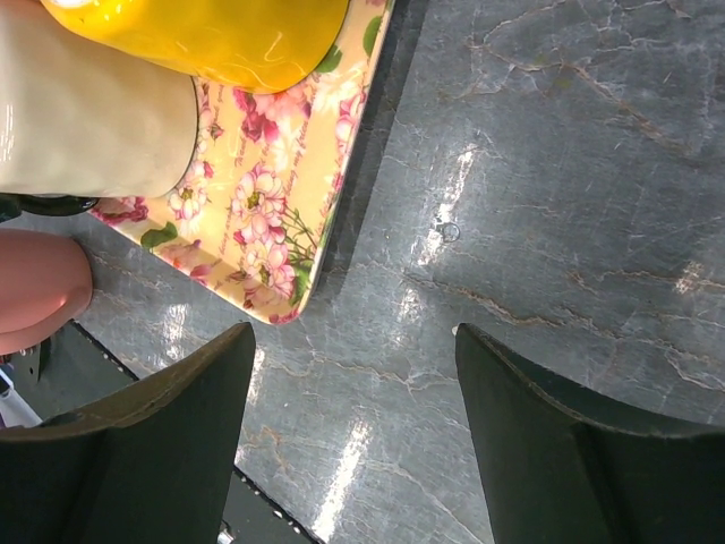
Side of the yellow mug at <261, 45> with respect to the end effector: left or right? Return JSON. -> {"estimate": "left"}
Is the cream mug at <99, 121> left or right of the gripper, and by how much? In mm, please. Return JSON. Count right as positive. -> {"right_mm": -114}
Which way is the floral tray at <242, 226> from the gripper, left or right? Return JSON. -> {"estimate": "left"}
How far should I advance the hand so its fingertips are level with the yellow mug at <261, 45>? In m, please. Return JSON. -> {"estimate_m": 0.091}
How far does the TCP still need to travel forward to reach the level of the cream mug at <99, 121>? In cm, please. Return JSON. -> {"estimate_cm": 9.8}
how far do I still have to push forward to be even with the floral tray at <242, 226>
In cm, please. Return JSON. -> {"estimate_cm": 8.8}
